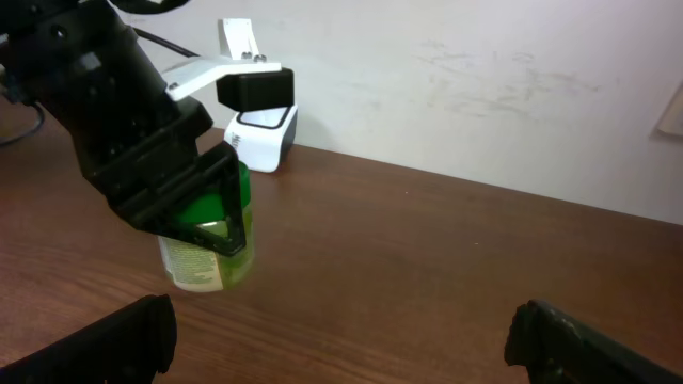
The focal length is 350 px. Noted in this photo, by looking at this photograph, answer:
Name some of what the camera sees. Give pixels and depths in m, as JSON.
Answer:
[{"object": "jar", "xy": [199, 267], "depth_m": 0.242}, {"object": "scanner", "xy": [259, 133], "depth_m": 0.521}]

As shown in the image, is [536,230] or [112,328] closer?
[112,328]

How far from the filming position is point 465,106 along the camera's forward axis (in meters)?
0.555

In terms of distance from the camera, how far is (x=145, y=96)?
184mm

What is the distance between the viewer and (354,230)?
437 millimetres

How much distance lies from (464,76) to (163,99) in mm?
470

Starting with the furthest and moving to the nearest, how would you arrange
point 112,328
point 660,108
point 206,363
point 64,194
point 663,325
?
point 660,108 → point 64,194 → point 663,325 → point 206,363 → point 112,328

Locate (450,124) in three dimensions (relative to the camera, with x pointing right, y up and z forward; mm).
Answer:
(187, 111, 575)

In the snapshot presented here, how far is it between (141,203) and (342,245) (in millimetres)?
258

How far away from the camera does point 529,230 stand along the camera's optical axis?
48.9 cm

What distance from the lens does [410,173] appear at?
1.993ft

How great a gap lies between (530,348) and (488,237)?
406 mm

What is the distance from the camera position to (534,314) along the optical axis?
0.085 m

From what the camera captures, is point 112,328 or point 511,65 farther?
point 511,65

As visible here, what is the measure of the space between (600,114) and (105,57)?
0.614m

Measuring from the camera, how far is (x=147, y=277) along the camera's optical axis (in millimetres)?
328

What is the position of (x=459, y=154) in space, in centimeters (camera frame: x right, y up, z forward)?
(20.8, 6.3, 59.5)

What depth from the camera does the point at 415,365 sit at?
11.09 inches
